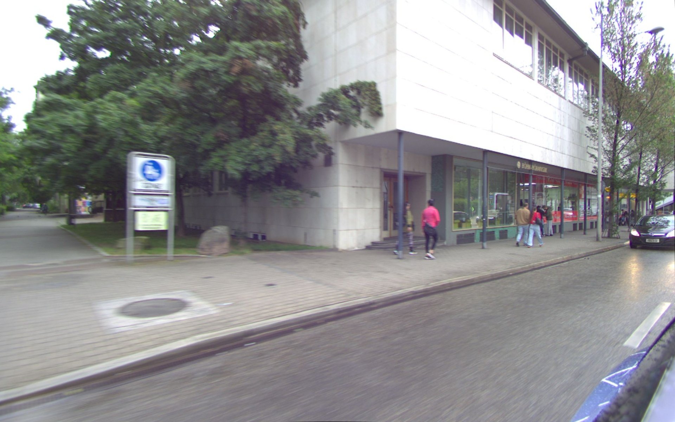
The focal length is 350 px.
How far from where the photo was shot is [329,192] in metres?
11.8

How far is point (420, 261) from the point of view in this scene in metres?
9.28

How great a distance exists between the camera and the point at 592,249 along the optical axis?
43.9ft

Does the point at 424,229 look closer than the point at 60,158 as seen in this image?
Yes

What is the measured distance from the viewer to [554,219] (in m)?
22.0

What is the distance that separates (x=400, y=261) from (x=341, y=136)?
4.43 metres

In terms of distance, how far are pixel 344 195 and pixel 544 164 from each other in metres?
12.8

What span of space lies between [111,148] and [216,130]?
4.04m

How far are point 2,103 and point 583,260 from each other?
37.9 m

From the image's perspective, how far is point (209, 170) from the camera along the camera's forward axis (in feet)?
32.1

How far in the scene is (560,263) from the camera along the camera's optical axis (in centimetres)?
1029

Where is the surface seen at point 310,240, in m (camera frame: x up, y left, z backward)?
(-1.17, 0.81, -12.63)

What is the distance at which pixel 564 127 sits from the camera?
18038mm

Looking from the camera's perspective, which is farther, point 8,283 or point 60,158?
point 60,158

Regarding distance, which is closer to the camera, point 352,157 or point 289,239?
point 352,157

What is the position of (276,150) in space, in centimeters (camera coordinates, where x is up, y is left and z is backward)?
(135, 141, -865)

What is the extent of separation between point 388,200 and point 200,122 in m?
7.57

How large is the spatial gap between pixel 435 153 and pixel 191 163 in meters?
9.36

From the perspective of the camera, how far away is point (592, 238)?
18.1 metres

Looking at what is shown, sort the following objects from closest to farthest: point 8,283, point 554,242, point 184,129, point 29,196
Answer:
point 8,283 < point 184,129 < point 554,242 < point 29,196

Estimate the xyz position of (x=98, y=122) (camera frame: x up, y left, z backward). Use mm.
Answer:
(2335, 6733, -10032)

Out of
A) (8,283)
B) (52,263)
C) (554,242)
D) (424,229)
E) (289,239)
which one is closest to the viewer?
(8,283)

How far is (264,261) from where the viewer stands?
324 inches
